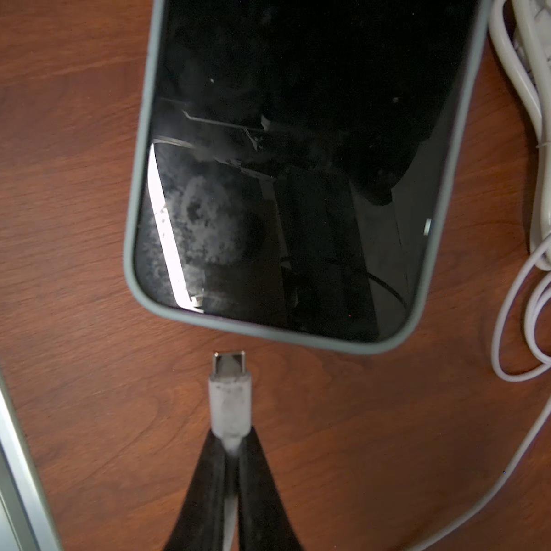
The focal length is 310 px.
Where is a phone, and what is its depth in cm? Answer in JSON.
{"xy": [305, 106], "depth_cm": 7.3}
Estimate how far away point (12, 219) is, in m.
0.157
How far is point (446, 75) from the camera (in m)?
0.070
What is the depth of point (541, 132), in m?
0.192
